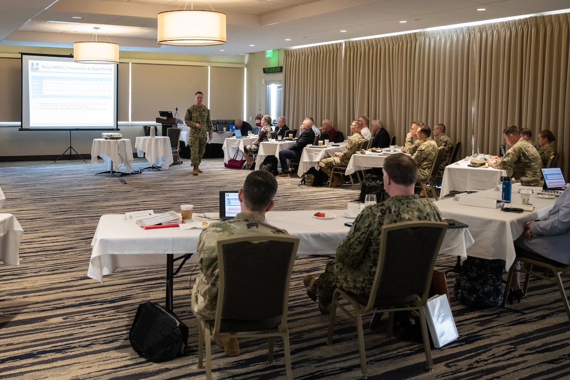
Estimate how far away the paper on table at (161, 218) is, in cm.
378.3
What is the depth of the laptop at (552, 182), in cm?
564.1
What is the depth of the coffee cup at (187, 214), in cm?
384.0
